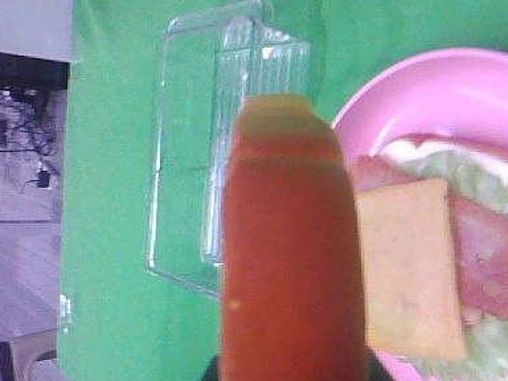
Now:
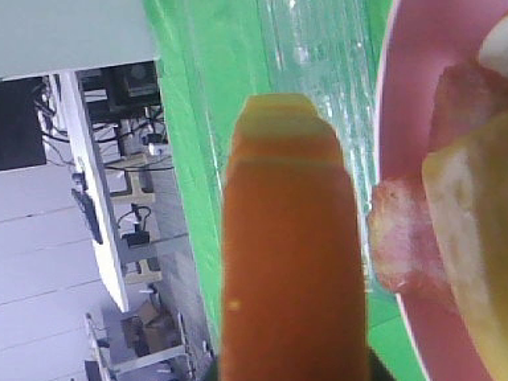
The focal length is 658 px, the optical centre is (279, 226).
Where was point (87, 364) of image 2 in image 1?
out of view
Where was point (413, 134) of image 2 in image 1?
hidden
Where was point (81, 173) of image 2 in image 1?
out of view
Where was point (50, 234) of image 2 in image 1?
out of view
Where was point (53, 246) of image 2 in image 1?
out of view
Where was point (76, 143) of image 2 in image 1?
out of view
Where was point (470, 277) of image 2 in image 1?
hidden
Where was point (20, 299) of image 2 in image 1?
out of view
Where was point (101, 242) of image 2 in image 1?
out of view
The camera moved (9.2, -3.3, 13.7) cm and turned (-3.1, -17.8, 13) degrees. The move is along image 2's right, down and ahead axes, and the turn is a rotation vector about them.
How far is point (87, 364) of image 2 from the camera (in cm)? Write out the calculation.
Same point in image 1: out of view, so can't triangulate
Estimated depth ≈ 520.8 cm
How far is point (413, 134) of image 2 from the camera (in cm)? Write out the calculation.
Same point in image 1: hidden, so can't triangulate
Estimated depth ≈ 22.7 cm
